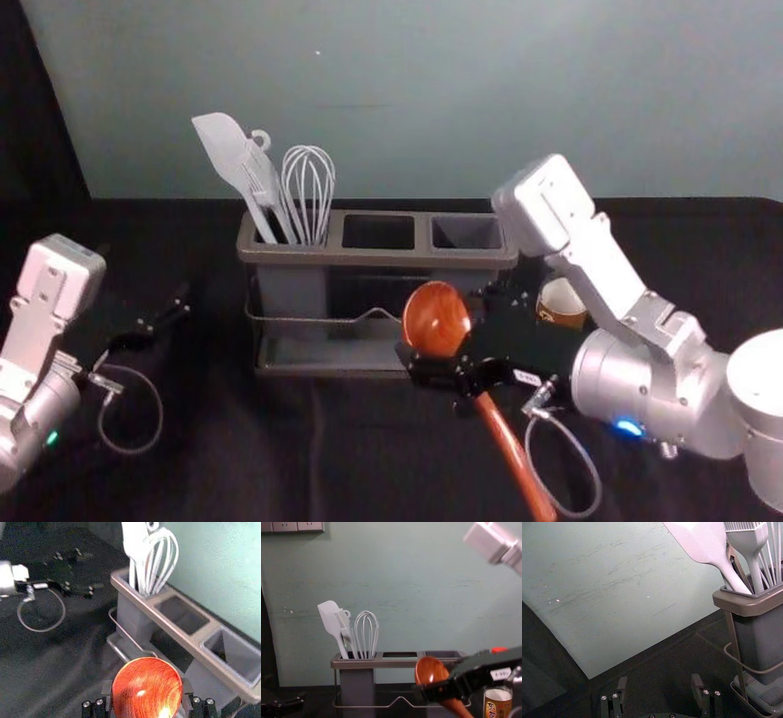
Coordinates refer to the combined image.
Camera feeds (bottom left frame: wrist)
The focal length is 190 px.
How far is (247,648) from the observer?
0.214 meters

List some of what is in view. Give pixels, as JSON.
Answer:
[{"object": "bowl", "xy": [146, 693]}]

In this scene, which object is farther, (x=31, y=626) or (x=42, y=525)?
(x=42, y=525)

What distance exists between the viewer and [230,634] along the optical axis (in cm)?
22.5

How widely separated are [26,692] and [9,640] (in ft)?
0.389

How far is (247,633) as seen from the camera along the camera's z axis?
2.519 feet

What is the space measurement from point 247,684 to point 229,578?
0.647 m

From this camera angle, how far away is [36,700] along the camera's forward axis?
11.99 inches

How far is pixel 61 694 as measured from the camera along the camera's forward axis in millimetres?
314

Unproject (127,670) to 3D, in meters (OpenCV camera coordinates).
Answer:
(-0.002, 0.041, 0.158)

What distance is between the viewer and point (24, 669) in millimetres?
337

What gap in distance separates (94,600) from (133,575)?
20.7 cm

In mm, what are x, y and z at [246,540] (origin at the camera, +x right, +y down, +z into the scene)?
(387, -267, 624)

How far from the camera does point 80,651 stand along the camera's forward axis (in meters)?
0.373

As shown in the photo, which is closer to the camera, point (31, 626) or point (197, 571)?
point (31, 626)

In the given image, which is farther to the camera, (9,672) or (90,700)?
(9,672)

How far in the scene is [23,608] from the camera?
0.426 metres

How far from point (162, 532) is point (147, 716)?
7.48 inches
